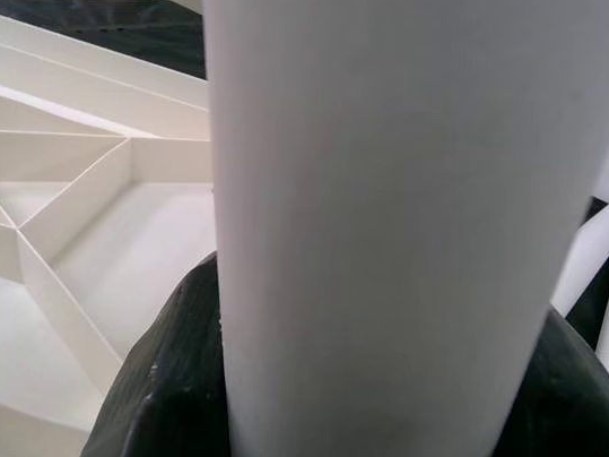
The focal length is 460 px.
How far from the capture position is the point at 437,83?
0.140ft

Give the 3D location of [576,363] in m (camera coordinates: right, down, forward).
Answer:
(0.037, 0.018, 0.063)

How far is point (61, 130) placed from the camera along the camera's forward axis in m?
0.306

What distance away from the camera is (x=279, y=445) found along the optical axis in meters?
0.057

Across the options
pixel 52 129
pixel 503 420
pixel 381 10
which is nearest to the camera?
pixel 381 10

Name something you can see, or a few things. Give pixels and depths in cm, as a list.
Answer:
- leg (386, 169): 4.7 cm
- ribbed underside (36, 215): 22.2 cm

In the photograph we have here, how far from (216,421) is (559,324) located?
0.051 m

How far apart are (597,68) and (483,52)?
0.013 metres

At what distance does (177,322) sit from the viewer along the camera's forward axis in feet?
0.209

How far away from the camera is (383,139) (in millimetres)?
45

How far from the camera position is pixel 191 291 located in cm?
6.8

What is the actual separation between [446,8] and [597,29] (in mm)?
15

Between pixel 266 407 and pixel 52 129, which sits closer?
pixel 266 407

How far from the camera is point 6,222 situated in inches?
8.62

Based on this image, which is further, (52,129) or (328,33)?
(52,129)

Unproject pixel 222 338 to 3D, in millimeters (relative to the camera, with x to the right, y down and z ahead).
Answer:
(-11, 14, 59)

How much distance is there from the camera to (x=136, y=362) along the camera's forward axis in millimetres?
61
